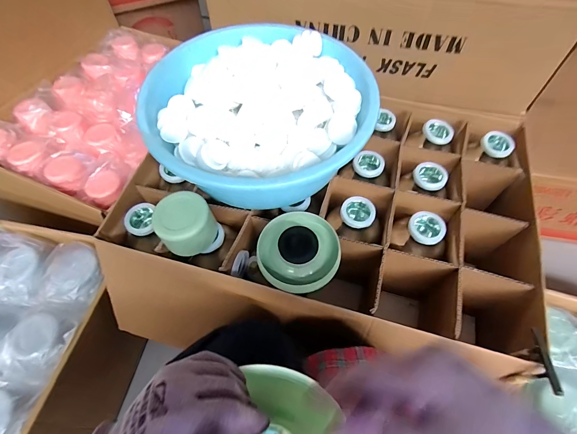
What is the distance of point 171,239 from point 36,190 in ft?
1.25

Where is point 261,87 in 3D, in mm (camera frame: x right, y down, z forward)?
(-46, -222, 548)

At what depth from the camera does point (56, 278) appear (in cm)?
57.4

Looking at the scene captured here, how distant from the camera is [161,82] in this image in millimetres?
505

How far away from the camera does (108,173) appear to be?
71.5 centimetres

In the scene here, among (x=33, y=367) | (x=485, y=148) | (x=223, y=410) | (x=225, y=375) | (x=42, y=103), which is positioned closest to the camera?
(x=223, y=410)

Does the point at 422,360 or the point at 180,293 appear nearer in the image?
the point at 422,360

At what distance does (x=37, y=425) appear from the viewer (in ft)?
1.57

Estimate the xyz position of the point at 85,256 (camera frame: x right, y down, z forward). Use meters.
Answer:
(-0.372, 0.072, 0.586)

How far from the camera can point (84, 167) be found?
713mm

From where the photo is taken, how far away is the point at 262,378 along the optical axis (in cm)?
31.1

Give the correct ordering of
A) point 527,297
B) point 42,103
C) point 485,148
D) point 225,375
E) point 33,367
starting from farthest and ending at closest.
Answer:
point 42,103 → point 485,148 → point 33,367 → point 527,297 → point 225,375

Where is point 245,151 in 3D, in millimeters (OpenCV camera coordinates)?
(-68, -103, 505)

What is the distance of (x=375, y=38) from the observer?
600 mm

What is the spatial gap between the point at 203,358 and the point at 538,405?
0.55 m

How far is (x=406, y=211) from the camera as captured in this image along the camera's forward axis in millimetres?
556

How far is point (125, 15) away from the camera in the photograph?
3.573 feet

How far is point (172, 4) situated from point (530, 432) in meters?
1.51

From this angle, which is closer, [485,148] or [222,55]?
[222,55]

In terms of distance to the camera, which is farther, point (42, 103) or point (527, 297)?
point (42, 103)

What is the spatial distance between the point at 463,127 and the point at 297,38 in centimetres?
38.0

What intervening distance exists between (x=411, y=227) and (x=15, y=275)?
70.9 cm

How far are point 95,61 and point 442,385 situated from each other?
1.15 m
